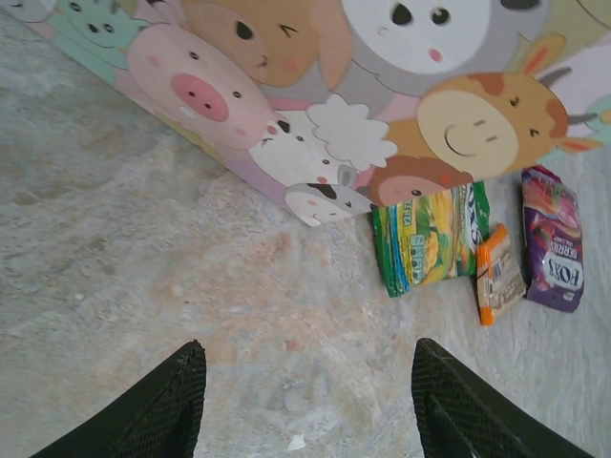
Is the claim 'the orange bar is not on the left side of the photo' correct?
yes
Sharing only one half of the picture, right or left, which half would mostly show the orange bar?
right
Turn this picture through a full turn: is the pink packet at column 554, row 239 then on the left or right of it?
right
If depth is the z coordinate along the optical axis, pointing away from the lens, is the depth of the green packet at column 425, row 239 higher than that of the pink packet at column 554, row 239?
no
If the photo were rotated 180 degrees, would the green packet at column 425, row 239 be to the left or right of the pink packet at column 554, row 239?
right
